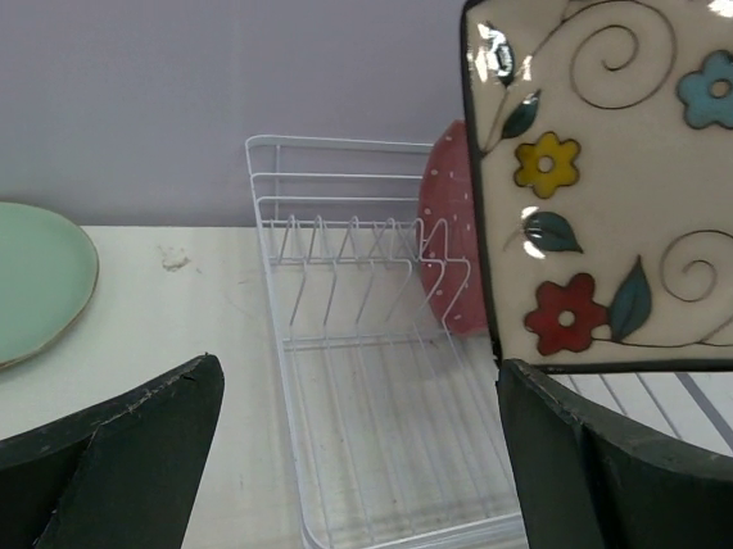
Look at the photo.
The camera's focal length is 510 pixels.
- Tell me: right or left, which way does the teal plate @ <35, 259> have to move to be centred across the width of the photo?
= right
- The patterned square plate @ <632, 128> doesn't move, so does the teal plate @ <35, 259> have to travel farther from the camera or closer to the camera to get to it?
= closer
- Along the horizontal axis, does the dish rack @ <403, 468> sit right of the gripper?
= yes
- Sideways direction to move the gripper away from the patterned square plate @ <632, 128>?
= left
